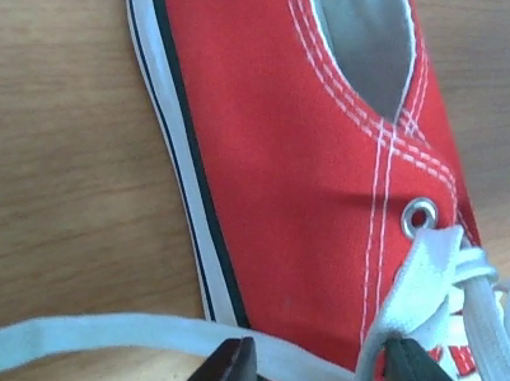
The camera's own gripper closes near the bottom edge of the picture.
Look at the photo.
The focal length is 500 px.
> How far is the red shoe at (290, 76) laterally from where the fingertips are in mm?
7 to the left
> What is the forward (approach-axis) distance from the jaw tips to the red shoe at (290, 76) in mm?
39
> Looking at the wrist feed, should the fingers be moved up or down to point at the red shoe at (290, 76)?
up
